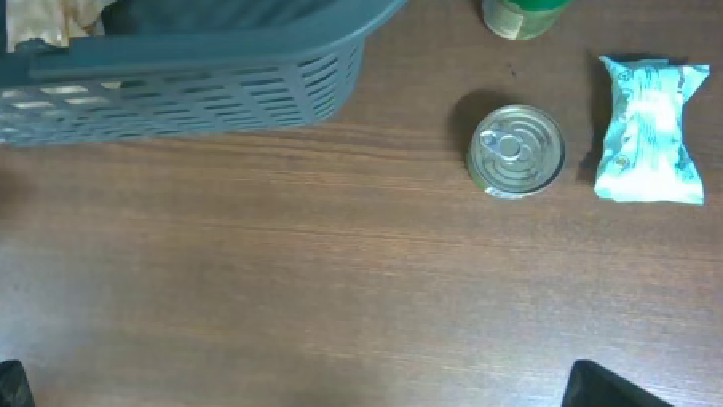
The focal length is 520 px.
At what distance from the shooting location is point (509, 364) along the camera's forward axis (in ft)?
1.50

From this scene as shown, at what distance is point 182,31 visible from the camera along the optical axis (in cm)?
46.9

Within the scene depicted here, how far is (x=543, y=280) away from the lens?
1.528 ft

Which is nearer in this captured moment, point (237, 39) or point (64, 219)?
point (237, 39)

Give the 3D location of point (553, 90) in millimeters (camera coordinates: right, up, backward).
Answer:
(169, 102, -484)

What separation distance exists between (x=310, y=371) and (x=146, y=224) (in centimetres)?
20.6

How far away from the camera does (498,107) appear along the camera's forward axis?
483 millimetres

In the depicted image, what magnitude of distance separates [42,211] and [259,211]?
0.720 feet

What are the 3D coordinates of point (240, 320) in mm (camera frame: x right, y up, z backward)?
(-111, -106, -464)

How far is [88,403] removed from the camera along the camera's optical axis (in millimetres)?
457

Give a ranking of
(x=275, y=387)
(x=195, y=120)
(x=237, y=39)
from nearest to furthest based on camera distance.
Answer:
(x=237, y=39) → (x=195, y=120) → (x=275, y=387)

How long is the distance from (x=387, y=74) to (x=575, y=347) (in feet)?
0.95

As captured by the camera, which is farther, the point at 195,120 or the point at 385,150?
the point at 385,150

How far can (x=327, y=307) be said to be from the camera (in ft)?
1.52

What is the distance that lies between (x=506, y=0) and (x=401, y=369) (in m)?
0.32

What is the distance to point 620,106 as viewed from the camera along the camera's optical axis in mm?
457

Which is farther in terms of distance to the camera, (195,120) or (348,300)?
(348,300)

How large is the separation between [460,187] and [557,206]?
84 mm

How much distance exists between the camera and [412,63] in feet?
1.60

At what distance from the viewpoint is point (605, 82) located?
1.590 ft

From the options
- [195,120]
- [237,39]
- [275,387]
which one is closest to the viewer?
[237,39]

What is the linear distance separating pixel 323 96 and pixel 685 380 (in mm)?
376

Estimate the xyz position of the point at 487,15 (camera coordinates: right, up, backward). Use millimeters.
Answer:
(111, 169, -478)
